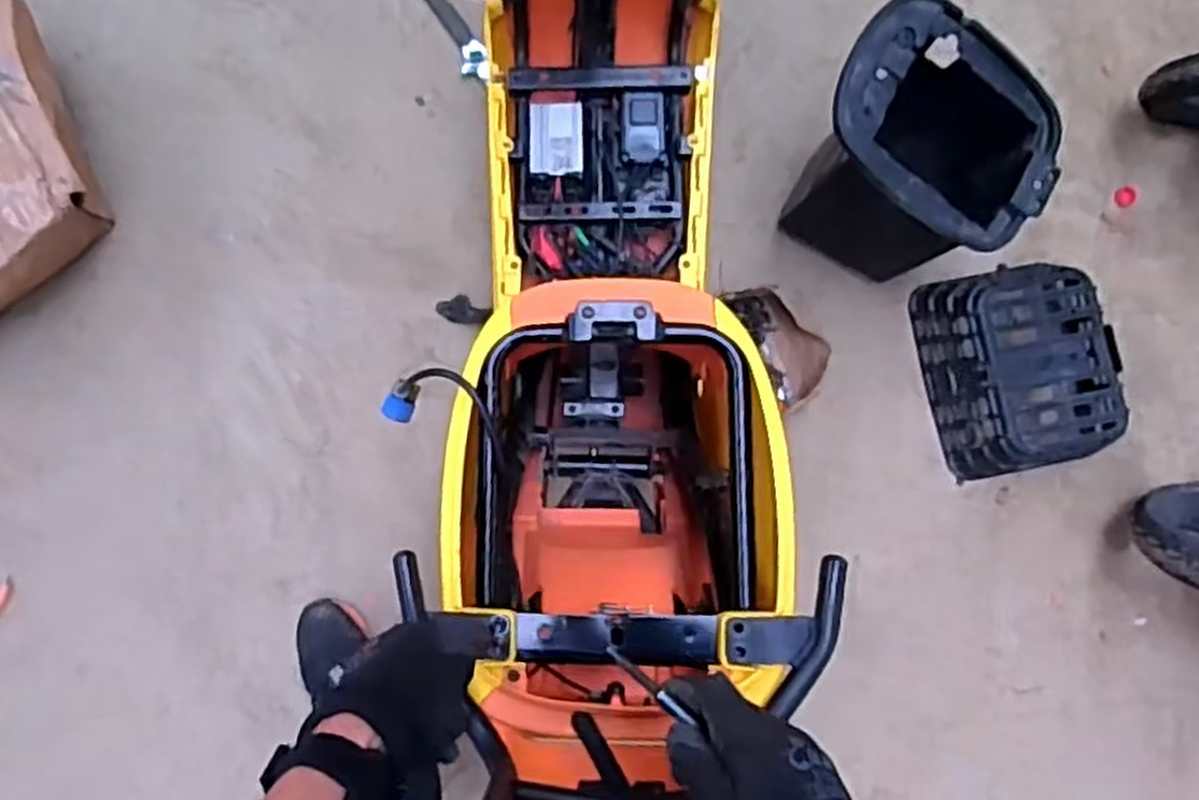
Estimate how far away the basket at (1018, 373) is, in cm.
130.3
